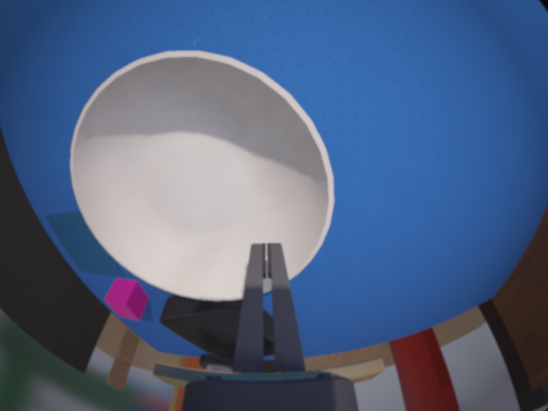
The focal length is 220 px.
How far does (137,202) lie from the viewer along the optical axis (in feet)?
0.51

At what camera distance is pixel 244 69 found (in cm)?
8.3

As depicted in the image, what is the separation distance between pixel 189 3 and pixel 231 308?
9.91 inches

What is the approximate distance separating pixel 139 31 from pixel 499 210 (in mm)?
415

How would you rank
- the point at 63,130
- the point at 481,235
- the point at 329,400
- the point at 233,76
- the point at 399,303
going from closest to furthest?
the point at 329,400 < the point at 233,76 < the point at 63,130 < the point at 481,235 < the point at 399,303

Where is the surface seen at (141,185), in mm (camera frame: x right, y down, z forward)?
(-106, -16, 149)

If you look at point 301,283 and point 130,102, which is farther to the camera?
point 301,283

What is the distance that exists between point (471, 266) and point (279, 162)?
34.7cm

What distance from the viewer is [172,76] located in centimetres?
9.3

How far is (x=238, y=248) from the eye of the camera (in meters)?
0.18

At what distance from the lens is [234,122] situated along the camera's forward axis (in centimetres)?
12.4

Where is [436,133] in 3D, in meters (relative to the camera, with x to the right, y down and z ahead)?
(0.132, -0.058, 0.133)

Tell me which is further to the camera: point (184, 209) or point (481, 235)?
point (481, 235)

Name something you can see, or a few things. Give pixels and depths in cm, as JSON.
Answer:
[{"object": "bowl", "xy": [199, 173], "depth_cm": 14.6}, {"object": "tile", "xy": [83, 244], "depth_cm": 18.8}, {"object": "block", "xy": [127, 299], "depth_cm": 19.6}, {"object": "tray", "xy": [211, 326], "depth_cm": 26.9}]

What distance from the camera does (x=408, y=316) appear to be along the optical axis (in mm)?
287

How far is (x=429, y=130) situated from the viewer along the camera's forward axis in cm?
13.2

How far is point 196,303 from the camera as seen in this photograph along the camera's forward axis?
0.21m

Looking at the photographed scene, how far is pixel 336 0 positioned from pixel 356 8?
1.4 centimetres
